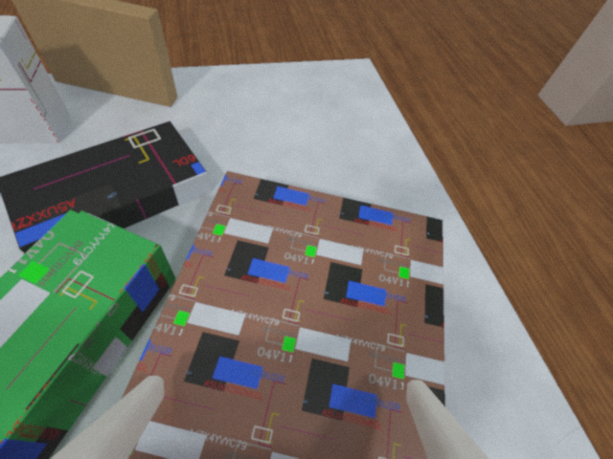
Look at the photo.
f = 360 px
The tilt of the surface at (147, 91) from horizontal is 90°.
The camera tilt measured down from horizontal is 56°.
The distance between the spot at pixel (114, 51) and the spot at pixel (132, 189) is 5 inches.
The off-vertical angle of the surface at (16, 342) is 90°.
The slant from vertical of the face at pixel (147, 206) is 0°.
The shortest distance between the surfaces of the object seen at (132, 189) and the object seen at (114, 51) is 2 inches.
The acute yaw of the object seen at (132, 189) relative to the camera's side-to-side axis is 35°.
